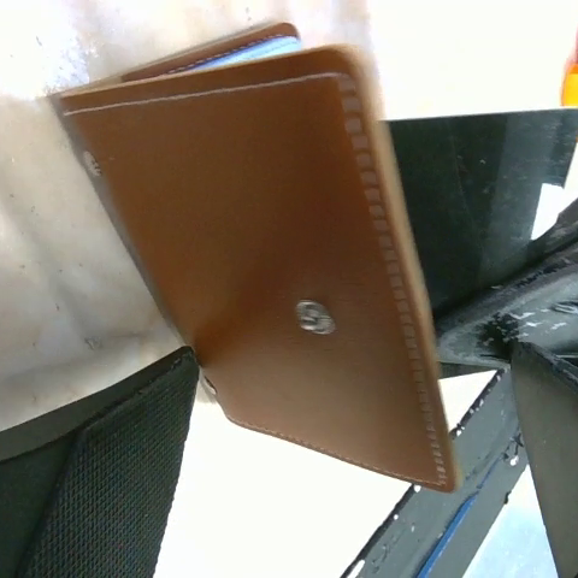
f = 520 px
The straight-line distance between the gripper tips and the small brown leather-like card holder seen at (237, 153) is 7 centimeters.
